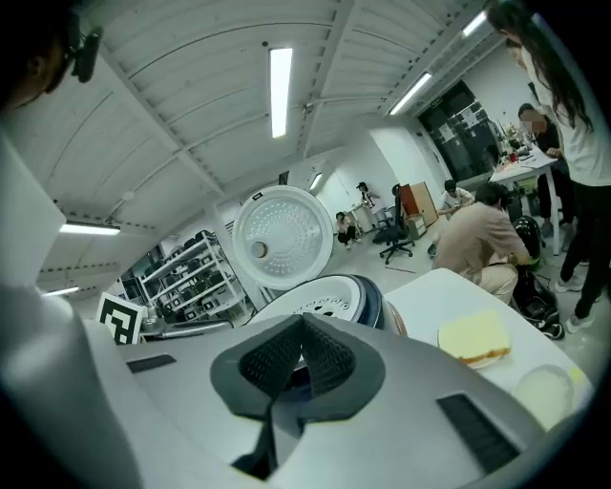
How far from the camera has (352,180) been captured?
3683 millimetres

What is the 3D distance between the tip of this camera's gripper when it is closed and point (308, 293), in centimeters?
21.4

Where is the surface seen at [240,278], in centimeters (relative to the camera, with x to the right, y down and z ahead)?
(-130.8, 76.1, 282.1)

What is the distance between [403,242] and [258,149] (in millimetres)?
3146

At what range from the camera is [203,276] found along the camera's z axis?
2.528 m

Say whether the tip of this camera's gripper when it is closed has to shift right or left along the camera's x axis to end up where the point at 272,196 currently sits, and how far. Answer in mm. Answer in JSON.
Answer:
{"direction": "left", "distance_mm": 72}

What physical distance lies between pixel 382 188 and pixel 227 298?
3.980 m

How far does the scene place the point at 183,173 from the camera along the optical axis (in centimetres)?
181.8

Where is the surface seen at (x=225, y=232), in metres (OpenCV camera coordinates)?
(-1.626, -0.197, 2.830)

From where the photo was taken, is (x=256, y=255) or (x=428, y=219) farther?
(x=428, y=219)

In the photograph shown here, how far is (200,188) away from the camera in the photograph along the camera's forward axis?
7.995 ft

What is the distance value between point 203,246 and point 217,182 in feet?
4.260

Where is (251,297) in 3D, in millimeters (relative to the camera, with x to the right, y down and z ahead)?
(-1080, 1169, 2831)

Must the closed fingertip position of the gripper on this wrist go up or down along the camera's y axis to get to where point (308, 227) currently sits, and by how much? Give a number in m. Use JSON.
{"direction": "up", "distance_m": 0.089}

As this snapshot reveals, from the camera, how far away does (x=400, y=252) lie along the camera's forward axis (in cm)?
218.2

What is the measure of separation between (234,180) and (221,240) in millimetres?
1323

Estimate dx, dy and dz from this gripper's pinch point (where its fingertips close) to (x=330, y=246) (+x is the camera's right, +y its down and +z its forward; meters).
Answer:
(0.075, -0.041, 0.240)

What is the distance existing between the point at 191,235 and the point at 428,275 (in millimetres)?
5095

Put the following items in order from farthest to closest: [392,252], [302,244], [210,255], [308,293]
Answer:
[210,255] > [392,252] > [302,244] > [308,293]

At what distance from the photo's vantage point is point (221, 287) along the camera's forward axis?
2442 mm

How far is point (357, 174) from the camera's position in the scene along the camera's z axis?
3.406 meters

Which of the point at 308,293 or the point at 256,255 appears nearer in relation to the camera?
the point at 308,293

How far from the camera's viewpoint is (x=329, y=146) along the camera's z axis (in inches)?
128.00

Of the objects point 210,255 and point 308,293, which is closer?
point 308,293

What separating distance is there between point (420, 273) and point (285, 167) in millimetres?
3223

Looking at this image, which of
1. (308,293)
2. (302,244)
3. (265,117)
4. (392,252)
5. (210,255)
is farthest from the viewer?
(210,255)

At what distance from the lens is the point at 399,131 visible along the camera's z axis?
256.7cm
